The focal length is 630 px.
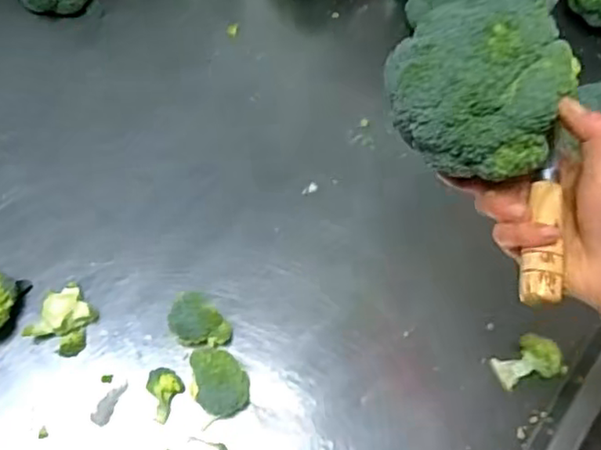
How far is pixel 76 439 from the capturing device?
1.853 feet

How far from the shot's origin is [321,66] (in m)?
0.778

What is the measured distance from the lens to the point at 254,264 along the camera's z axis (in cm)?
66.2

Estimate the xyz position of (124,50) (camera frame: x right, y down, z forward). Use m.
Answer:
(-0.225, -0.224, 0.767)

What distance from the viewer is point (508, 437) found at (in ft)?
1.995

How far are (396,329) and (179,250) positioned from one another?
9.24 inches

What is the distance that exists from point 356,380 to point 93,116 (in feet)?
1.370

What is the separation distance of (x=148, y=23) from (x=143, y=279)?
0.358 meters

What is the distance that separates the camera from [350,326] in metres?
0.632

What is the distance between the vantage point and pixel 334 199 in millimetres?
695

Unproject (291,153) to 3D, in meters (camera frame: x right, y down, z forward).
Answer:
(-0.013, -0.084, 0.722)

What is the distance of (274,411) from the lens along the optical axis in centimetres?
59.0

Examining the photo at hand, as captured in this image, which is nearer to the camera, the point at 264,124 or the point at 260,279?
the point at 260,279

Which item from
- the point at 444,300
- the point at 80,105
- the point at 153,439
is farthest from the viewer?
the point at 80,105

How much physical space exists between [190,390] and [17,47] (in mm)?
489

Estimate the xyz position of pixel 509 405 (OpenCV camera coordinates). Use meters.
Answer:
(0.187, 0.163, 0.620)

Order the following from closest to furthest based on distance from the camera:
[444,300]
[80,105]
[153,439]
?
1. [153,439]
2. [444,300]
3. [80,105]

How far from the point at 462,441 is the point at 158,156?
424mm

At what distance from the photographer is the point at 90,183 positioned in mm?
682

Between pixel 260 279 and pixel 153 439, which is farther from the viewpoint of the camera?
pixel 260 279

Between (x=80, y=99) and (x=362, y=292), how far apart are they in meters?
0.400

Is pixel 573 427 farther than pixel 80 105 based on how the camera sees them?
No

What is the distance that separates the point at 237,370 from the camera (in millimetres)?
569
